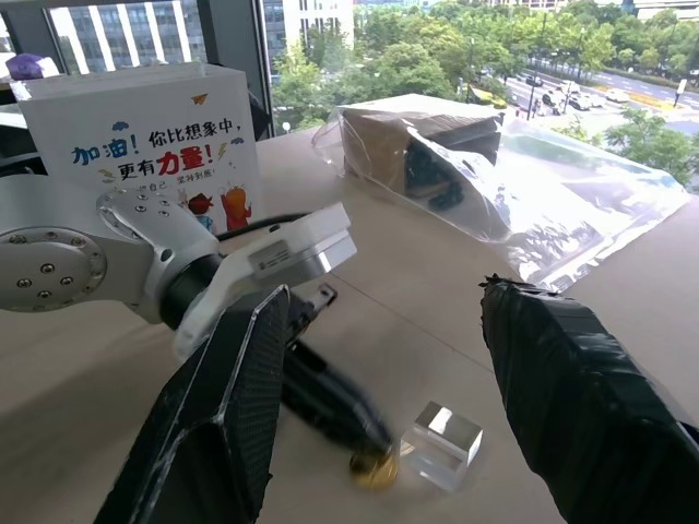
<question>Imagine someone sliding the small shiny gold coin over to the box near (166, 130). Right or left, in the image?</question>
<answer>left</answer>
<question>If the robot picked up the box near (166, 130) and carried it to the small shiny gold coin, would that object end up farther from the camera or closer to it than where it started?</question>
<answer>closer</answer>
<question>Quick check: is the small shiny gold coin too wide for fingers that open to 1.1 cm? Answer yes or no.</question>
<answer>yes</answer>
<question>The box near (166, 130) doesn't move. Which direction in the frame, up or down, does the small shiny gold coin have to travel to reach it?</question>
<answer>up</answer>
